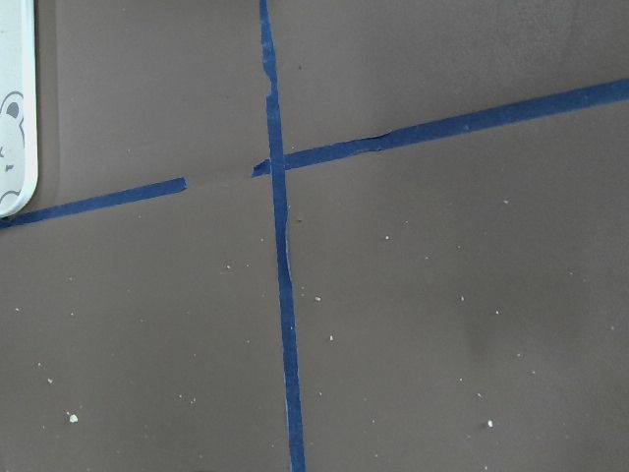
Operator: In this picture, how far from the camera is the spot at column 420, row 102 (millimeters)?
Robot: About 251 millimeters from the camera.
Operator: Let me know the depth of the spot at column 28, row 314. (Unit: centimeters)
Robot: Maybe 37.5 centimeters.
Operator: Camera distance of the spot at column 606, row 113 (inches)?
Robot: I'd say 8.4 inches.
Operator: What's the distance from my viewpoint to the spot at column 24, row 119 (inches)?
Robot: The spot at column 24, row 119 sits about 14.9 inches away.
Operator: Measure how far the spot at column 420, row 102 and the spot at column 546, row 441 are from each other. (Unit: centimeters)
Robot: Roughly 18.2 centimeters.
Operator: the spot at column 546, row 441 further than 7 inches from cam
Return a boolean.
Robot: true
